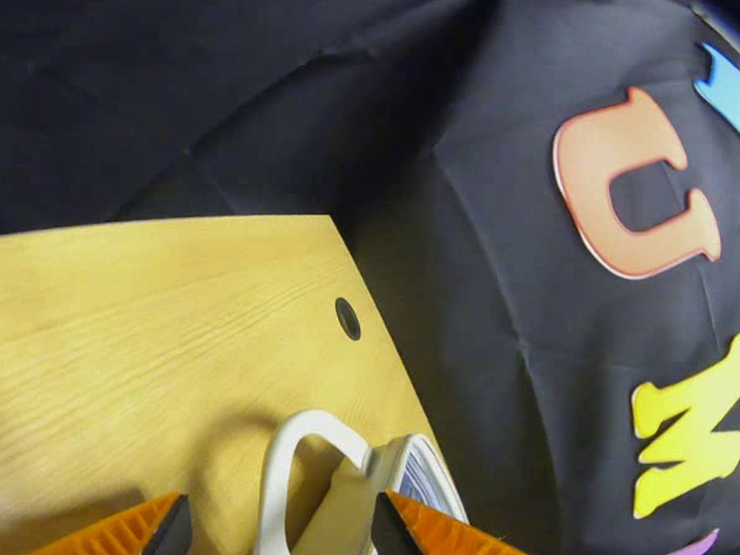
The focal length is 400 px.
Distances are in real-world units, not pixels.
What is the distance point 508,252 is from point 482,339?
136 mm

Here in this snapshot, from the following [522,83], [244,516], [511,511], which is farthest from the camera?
[511,511]

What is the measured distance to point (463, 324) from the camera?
20.20 inches

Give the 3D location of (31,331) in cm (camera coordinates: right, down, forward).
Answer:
(-11.9, 1.7, 9.9)

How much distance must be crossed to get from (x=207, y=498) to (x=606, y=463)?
63.2 centimetres

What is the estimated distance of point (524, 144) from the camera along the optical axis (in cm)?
46.5

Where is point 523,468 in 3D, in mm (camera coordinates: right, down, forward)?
(261, 325, 522)

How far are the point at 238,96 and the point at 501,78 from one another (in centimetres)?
34.2

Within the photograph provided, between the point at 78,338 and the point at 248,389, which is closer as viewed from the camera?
the point at 78,338

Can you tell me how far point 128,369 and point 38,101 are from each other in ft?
1.399

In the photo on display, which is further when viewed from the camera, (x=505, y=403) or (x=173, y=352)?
(x=505, y=403)

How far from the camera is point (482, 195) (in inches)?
19.09

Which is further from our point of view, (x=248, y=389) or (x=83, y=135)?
(x=83, y=135)

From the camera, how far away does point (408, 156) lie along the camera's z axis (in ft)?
1.610

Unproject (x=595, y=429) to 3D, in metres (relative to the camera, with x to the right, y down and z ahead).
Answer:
(0.364, 0.242, 0.493)

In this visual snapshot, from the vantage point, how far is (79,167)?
1.302 feet

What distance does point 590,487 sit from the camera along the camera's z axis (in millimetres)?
500

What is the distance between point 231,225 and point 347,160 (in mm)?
285

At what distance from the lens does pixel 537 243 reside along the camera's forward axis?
482mm

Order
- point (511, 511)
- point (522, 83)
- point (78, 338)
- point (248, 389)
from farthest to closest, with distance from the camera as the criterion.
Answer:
1. point (511, 511)
2. point (522, 83)
3. point (248, 389)
4. point (78, 338)

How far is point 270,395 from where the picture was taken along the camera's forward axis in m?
0.220

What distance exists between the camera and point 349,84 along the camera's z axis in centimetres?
46.7

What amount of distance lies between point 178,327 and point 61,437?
0.089m
